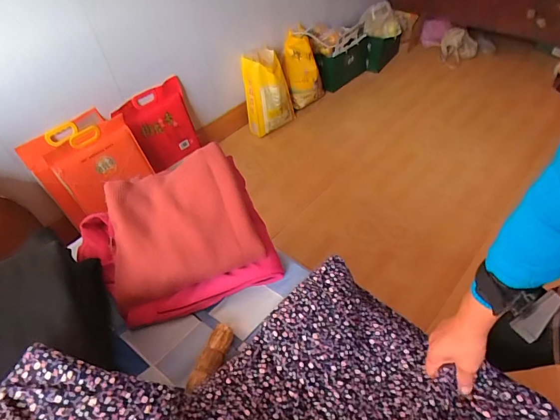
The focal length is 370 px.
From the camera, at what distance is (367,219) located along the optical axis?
1393 mm

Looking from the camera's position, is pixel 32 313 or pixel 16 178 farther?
pixel 16 178

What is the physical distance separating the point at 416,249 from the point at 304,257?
40.0cm

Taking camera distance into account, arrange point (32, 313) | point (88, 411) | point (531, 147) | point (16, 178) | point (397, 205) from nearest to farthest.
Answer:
point (88, 411), point (32, 313), point (16, 178), point (397, 205), point (531, 147)

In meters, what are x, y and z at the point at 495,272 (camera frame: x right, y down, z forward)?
(0.259, 0.075, 0.444)

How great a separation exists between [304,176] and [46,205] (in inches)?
38.28

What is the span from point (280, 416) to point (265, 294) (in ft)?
0.747

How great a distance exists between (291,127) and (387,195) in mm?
593

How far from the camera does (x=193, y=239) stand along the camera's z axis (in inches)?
25.96

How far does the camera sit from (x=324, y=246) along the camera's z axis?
1376 mm

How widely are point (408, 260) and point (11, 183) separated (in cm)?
134.6

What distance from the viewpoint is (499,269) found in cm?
43.7

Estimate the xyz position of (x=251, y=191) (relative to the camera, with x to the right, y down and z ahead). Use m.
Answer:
(-0.124, -0.080, 1.622)

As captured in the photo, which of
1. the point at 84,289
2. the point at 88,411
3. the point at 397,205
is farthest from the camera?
the point at 397,205

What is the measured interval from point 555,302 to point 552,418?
0.193m

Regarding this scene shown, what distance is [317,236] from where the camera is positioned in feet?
4.564

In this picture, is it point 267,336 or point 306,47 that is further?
point 306,47

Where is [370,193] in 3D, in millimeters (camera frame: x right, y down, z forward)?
(360, -65, 1469)

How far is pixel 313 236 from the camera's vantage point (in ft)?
4.568

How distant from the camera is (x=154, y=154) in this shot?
153.5 cm

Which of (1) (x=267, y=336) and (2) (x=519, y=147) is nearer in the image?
(1) (x=267, y=336)

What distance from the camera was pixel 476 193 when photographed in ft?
4.820

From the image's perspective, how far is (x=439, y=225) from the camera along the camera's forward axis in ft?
4.518
